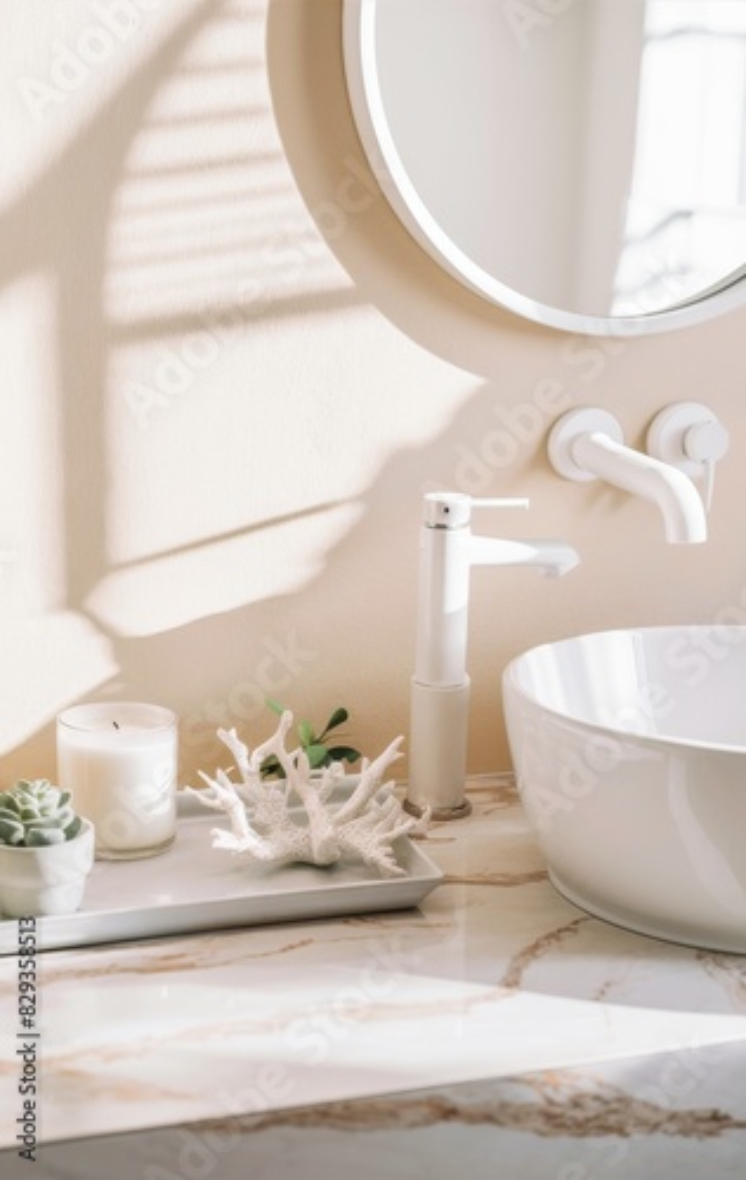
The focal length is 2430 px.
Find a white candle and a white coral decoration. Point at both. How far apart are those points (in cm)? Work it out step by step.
White candle: pixel (121, 775), depth: about 160.2 cm
White coral decoration: pixel (322, 817), depth: about 163.3 cm
Difference across the image: about 13.5 cm
Depth difference = 163.3 - 160.2 = 3.1 cm
Straight-line distance = sqrt(difference across the image^2 + depth difference^2) = sqrt(13.5^2 + 3.1^2) = 13.9 cm
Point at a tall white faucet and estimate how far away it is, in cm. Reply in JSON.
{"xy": [452, 643], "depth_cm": 171.7}
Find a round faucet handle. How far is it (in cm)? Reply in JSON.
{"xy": [690, 442], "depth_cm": 183.6}
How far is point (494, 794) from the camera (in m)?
1.797
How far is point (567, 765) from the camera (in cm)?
152.4
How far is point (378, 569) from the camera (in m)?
1.784
